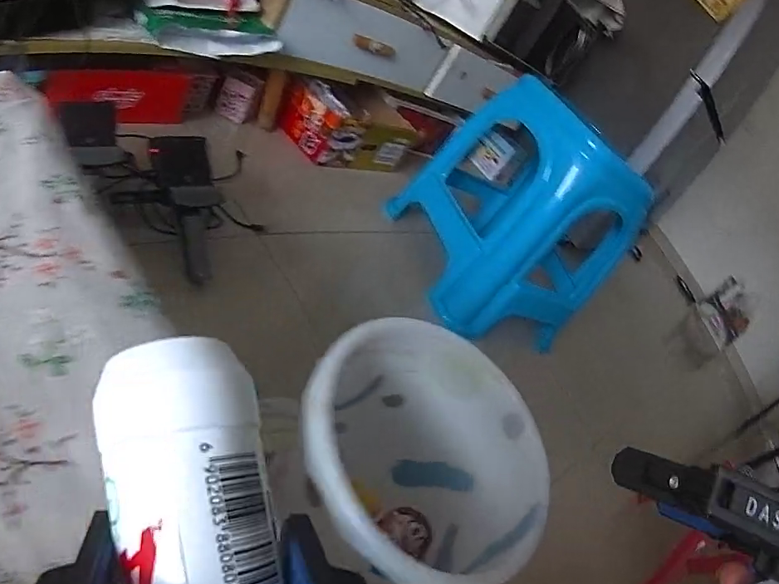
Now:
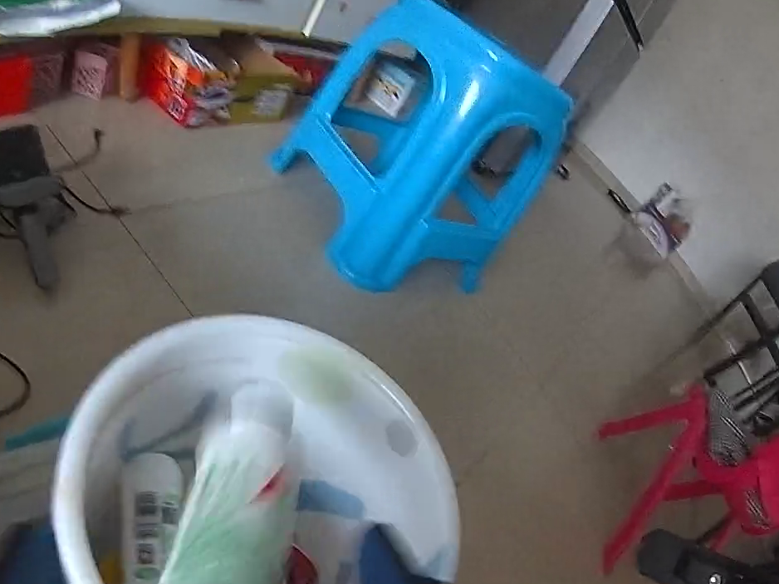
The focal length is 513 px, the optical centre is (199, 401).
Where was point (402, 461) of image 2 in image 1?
[512, 445]
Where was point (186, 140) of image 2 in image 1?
[314, 175]
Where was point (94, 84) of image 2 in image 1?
[237, 109]
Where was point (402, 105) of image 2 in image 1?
[500, 170]
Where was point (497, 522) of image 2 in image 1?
[543, 554]
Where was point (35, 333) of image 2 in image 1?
[185, 320]
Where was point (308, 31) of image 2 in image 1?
[430, 92]
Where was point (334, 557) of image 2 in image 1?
[445, 519]
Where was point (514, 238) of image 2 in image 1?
[586, 311]
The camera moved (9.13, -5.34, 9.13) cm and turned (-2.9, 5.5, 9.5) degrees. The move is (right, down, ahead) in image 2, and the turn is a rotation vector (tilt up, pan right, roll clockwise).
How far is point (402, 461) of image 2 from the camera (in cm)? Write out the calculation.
Same point in image 1: (512, 445)
Lens distortion: too large to triangulate
Depth ≈ 25.8 cm
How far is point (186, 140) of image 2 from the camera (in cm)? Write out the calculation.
Same point in image 1: (314, 175)
Lens distortion: too large to triangulate
Depth ≈ 89.7 cm
